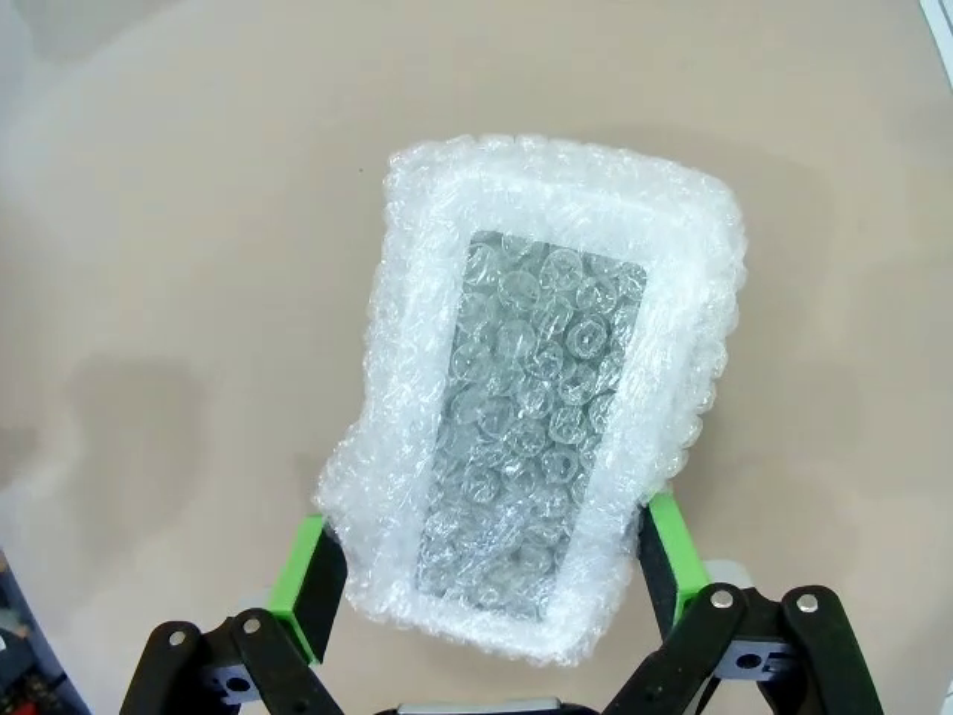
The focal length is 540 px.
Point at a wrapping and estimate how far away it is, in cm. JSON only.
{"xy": [554, 309], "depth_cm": 12.0}
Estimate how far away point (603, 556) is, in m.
0.14
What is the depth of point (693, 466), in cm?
19.0
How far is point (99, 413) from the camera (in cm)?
22.0
